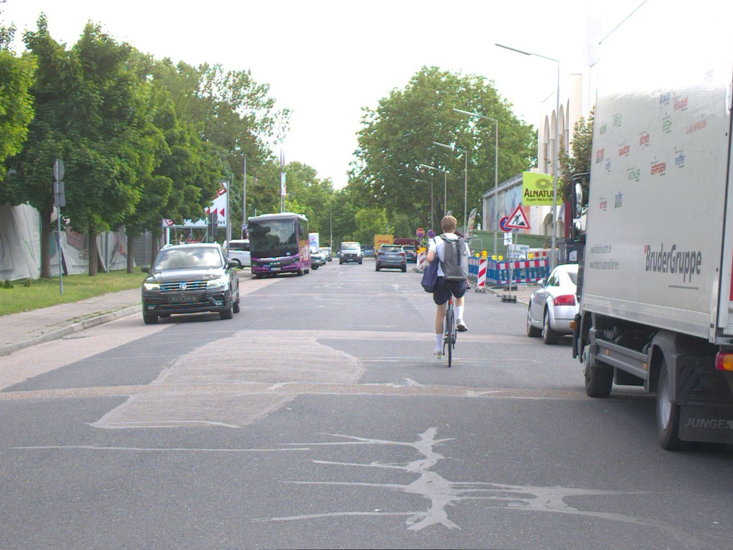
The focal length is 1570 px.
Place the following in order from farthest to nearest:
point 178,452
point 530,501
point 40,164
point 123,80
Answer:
point 123,80, point 40,164, point 178,452, point 530,501

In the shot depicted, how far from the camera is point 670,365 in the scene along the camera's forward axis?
12.5 metres

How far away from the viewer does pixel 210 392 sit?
15.7 meters

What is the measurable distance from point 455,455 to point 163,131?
55237mm

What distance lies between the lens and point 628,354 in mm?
14311

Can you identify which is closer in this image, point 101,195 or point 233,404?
point 233,404

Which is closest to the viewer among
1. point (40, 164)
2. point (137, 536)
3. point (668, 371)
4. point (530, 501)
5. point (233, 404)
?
point (137, 536)

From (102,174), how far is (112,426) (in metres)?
39.6

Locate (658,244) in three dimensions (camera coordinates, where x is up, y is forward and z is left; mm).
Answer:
(234, 12346, -2300)

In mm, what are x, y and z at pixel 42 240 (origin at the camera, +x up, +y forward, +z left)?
(1266, 58455, 12061)

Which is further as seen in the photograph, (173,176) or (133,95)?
(173,176)

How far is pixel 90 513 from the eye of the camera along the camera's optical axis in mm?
8842

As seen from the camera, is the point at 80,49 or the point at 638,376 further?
the point at 80,49

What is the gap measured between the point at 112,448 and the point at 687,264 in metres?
4.37

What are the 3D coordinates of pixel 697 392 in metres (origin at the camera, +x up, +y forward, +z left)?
(-0.84, 11.40, -2.40)

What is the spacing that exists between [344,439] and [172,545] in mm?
4381

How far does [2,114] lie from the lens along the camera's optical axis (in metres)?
41.1

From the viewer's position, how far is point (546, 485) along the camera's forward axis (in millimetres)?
10061

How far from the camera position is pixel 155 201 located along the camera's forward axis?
6312cm

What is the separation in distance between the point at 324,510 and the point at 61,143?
44251 mm

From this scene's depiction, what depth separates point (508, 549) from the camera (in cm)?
788

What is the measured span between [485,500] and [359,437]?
296 cm

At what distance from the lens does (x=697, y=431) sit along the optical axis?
1141cm
